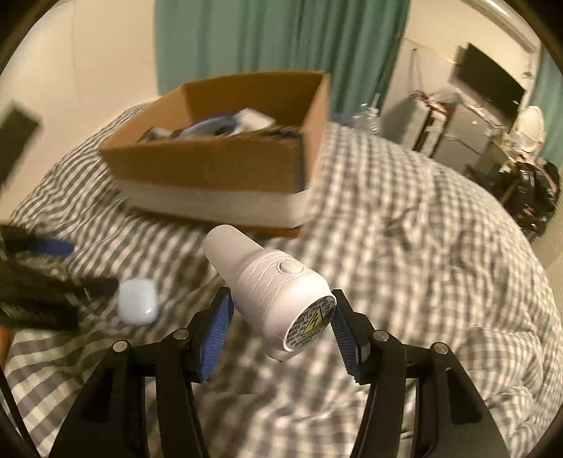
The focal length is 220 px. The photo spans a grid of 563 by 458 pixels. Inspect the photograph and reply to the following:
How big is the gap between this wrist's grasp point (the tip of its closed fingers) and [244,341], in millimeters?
67

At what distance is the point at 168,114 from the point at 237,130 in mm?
199

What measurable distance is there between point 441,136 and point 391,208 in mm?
1771

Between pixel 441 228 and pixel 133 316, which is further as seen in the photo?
pixel 441 228

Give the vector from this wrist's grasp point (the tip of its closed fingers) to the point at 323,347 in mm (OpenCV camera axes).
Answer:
(32, 53, 25)

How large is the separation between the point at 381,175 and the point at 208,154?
239 millimetres

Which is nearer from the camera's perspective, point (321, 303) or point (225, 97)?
point (321, 303)

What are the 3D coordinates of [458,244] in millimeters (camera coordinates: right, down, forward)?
(243, 12, 224)

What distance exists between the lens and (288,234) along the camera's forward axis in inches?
8.69

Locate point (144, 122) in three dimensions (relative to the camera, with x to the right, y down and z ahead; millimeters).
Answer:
(-182, -150, 216)

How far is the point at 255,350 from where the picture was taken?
0.155 meters

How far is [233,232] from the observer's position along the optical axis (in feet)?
0.494

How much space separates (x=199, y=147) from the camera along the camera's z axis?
148 millimetres

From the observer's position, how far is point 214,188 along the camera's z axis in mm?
183

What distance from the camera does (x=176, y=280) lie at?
0.634ft

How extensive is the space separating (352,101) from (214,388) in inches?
77.27

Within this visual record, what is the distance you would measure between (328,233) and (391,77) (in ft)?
7.205

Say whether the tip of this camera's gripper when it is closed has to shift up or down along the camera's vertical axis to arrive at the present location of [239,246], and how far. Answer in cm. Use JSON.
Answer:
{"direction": "up", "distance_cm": 3.0}

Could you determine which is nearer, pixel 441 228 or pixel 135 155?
pixel 135 155

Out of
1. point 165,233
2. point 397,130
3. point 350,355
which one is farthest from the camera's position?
point 397,130

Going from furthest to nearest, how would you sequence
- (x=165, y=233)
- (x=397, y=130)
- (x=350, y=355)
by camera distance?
(x=397, y=130) > (x=165, y=233) > (x=350, y=355)

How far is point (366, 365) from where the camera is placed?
65mm

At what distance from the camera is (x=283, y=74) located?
0.241 m

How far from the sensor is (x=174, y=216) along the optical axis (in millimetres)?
235

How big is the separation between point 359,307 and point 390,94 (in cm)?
226.1

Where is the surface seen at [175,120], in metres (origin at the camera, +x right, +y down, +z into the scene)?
(-0.167, -0.183, 0.279)

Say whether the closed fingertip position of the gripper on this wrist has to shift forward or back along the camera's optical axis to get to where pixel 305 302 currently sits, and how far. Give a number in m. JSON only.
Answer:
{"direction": "back", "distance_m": 0.040}
